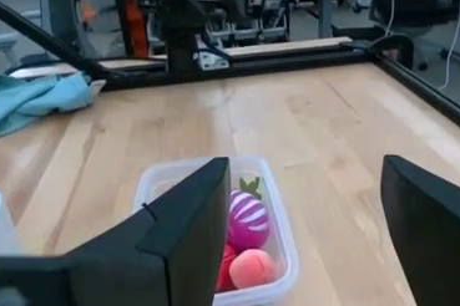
In the wrist camera image, the vertical offset of the pink round fruit at column 248, row 218 from the gripper's pointing line is 14.6cm down.
The lateral move that lines the hand up with the pink round fruit at column 248, row 218 is 2.3cm to the left.
Along where the gripper points, the separation between its tips and the pink round fruit at column 248, row 218 is 17.8cm.
